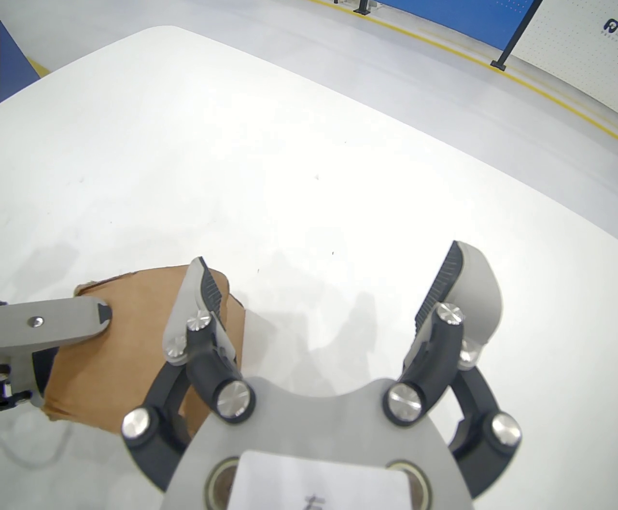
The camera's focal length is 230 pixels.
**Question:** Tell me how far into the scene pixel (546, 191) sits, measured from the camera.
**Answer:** 1371 millimetres

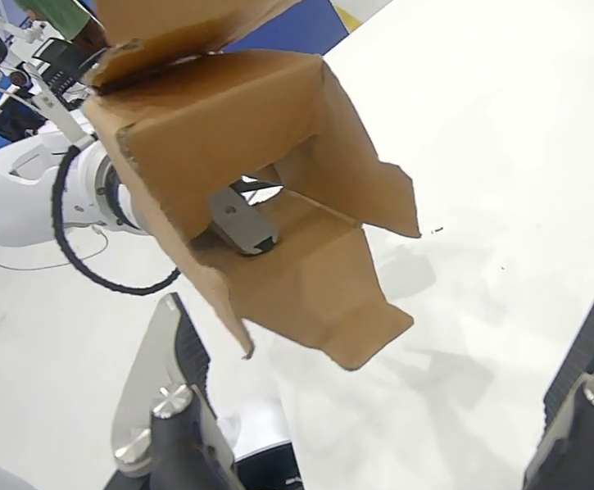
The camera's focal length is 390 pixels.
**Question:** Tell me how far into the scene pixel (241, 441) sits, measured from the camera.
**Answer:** 723 millimetres

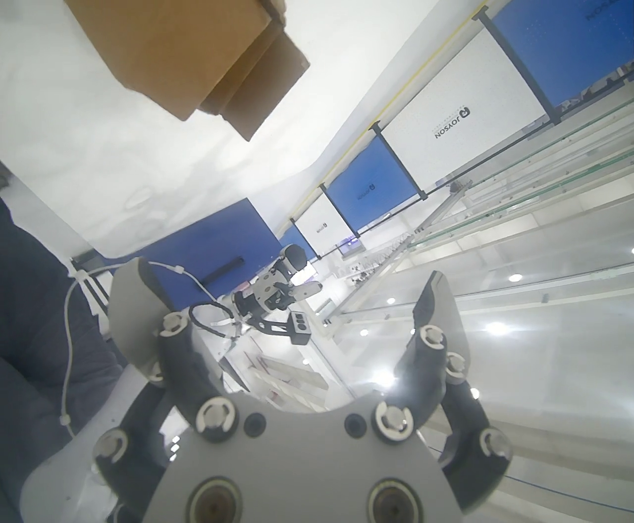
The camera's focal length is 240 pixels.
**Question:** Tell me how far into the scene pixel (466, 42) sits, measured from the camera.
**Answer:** 2096 millimetres

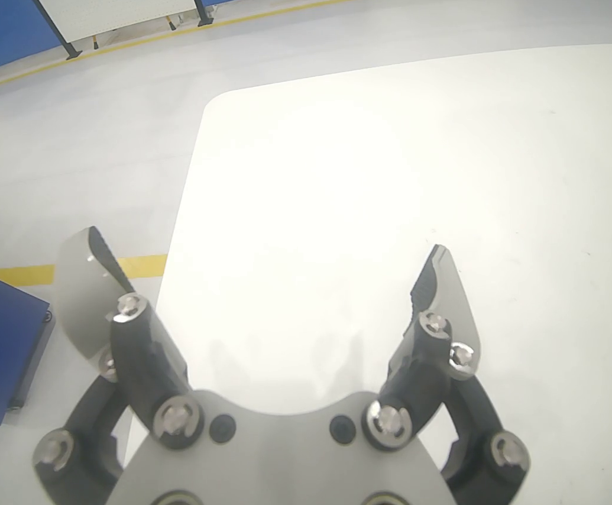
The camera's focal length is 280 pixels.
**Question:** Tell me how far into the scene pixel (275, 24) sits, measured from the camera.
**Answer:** 2255 millimetres

